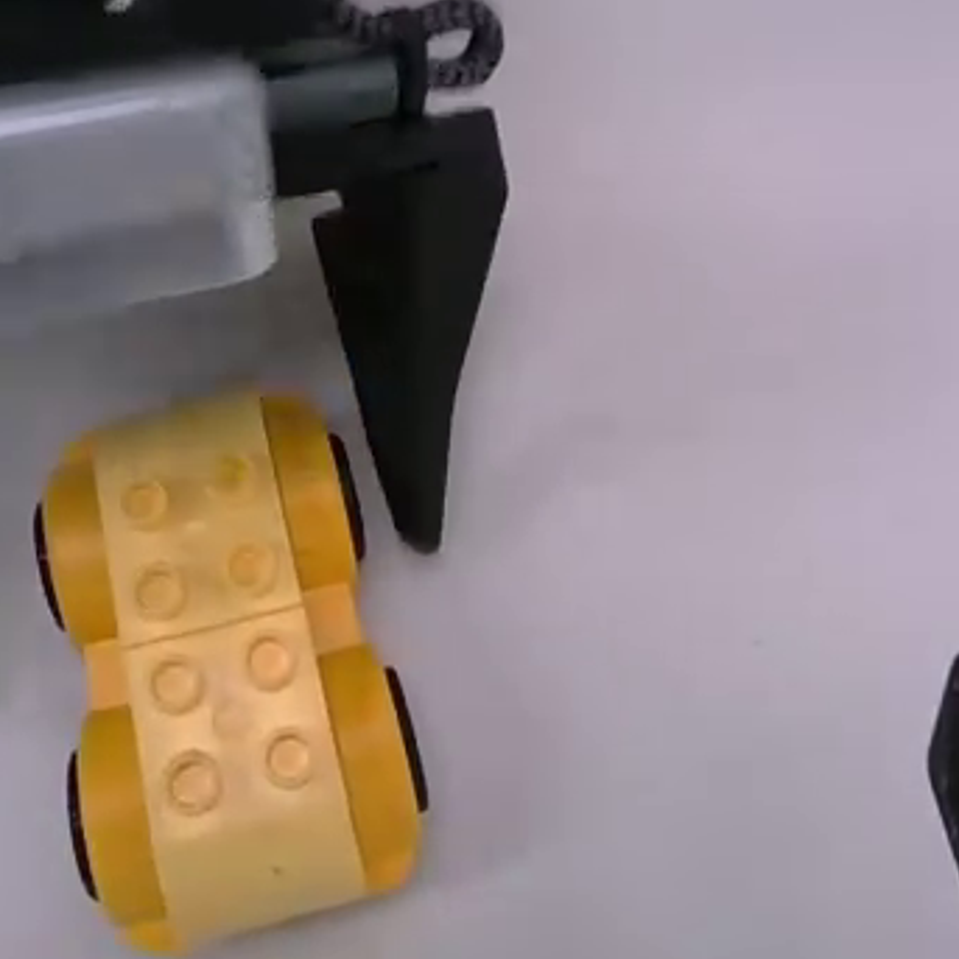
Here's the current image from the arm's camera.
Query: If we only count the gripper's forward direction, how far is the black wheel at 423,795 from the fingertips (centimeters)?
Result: 7.0 centimeters
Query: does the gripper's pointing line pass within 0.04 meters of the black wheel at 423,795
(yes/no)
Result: no
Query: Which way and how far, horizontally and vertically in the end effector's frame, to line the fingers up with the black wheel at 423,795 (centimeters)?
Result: right by 0.4 centimeters, down by 9.1 centimeters
